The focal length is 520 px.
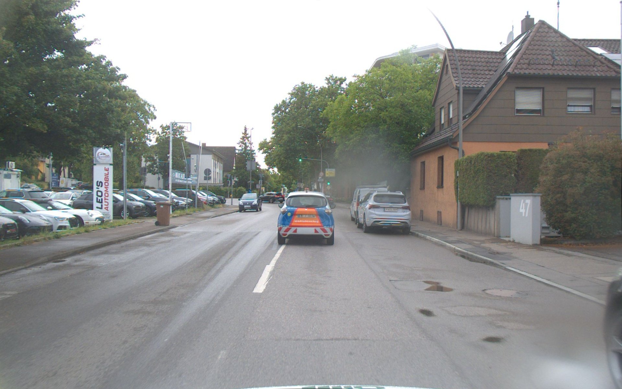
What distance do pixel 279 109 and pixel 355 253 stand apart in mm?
63148

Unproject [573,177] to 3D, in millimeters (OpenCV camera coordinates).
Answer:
(7602, -402, 15427)

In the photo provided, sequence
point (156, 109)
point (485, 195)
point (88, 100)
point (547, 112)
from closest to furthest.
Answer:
point (88, 100) → point (485, 195) → point (547, 112) → point (156, 109)

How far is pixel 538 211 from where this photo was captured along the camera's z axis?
60.5 ft

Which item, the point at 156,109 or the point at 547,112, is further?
the point at 156,109

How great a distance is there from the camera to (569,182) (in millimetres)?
15499

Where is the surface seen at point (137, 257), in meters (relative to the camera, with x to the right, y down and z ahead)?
(-4.52, 1.60, 13.25)

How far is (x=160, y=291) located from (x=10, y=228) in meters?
10.5

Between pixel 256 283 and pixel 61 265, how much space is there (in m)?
5.35

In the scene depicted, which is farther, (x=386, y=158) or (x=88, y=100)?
(x=386, y=158)

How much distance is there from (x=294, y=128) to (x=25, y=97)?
67.3m

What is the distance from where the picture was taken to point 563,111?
74.4ft

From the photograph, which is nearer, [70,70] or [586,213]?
[70,70]

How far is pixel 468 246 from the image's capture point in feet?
51.0

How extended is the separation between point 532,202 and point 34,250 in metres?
14.1

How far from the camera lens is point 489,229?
1942 centimetres

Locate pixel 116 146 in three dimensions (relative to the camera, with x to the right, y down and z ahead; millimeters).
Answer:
(-5330, -1147, 13971)

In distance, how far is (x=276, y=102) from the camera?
7476 cm

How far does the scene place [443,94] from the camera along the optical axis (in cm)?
2793

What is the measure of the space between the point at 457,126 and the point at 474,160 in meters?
4.38

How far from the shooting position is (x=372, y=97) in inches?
1308

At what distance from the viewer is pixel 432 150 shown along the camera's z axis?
89.2 ft

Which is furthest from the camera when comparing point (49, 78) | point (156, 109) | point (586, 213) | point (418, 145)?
point (156, 109)
